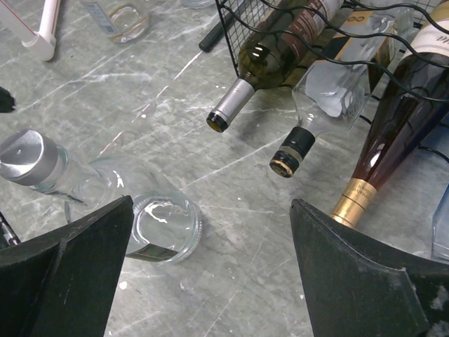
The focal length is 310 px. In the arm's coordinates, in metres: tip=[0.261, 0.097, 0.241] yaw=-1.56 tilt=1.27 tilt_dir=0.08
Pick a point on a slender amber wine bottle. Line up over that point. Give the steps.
Slender amber wine bottle: at (409, 115)
Spot straight below the gripper: (258, 257)
Error right in the picture ≈ 0.175 m
Error up in the picture ≈ 0.138 m
Picture right, in the arm's axes = (cos(yaw), sin(yaw)) = (cos(-1.56), sin(-1.56)) = (0.011, -1.000)
Picture up, in the arm's axes = (-sin(yaw), cos(yaw)) = (1.000, 0.011)
Move = error right × picture right + error up × picture up = 0.175 × (0.011, -1.000) + 0.138 × (1.000, 0.011) = (0.140, -0.173) m
Goal = tip + move = (0.261, 0.097) + (0.140, -0.173) = (0.401, -0.076) m
Distance to move = √(0.140² + (-0.173)²) = 0.223 m
Lined up before the move (within 0.02 m)? 0.223 ≥ 0.02, so no
